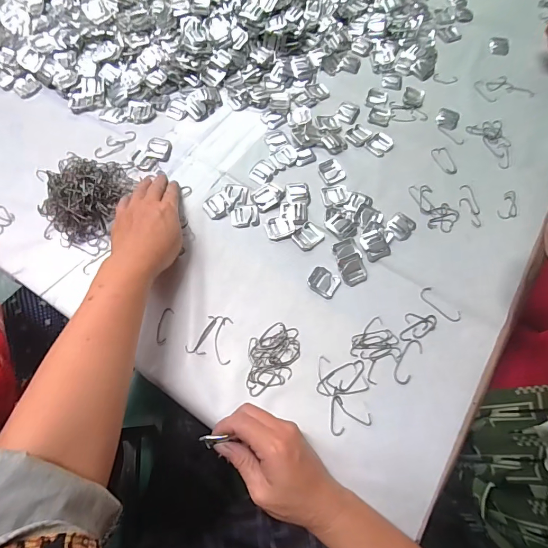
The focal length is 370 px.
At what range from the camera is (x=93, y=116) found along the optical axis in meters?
0.532

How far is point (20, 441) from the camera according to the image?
23.9cm

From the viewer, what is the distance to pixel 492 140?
20.84 inches

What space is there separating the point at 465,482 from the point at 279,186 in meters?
0.450

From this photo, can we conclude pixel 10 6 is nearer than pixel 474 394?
No

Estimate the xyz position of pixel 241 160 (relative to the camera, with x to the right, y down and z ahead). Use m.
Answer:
(-0.045, -0.157, 0.506)

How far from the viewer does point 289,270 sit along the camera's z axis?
43.9cm

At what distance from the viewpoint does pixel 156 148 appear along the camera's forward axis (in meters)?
0.505

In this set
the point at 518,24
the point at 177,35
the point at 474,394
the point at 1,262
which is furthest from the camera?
the point at 518,24

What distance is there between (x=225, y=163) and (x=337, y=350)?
0.291 m

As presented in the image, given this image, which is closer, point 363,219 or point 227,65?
point 363,219

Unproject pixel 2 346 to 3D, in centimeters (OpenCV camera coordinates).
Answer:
(-25.8, 6.9, 34.8)

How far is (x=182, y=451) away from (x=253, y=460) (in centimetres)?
21.2

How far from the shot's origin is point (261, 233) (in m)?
0.458

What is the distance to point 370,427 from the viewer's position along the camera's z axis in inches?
14.58

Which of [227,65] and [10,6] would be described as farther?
[10,6]

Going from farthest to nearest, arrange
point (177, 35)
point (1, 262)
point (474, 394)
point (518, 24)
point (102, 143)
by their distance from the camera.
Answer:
1. point (518, 24)
2. point (177, 35)
3. point (102, 143)
4. point (1, 262)
5. point (474, 394)

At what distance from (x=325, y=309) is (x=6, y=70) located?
0.603 meters

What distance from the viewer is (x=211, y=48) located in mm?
561

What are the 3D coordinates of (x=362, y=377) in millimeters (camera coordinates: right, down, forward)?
(95, 111, 392)

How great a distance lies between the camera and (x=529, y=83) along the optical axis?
22.76 inches

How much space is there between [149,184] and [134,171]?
2.22 inches

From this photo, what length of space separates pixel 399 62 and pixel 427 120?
12.8cm
